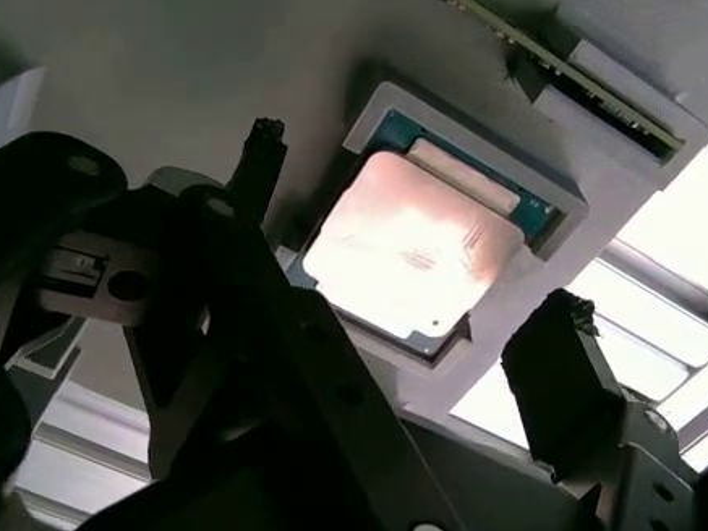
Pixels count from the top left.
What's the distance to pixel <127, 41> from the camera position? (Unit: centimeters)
14.6 cm
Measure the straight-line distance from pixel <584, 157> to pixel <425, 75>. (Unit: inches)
1.7 in
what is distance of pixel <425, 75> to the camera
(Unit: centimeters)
14.7 cm
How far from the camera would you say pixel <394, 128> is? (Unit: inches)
5.6 in
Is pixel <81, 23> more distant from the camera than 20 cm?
No
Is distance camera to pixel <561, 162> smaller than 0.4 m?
Yes
